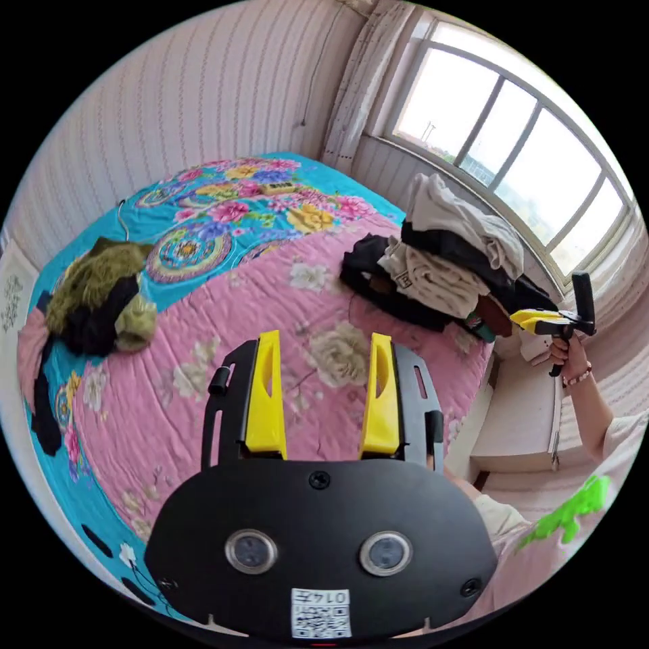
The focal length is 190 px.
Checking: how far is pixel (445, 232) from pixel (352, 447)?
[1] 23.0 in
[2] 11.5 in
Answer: 1
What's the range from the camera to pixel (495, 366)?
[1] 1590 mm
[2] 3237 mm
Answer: 1
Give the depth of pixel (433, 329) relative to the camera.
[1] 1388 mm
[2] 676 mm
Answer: 2
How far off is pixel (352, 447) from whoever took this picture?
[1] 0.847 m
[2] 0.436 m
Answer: 2
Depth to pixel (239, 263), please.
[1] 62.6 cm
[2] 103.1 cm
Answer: 1
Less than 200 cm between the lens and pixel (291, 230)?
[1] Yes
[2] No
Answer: 1
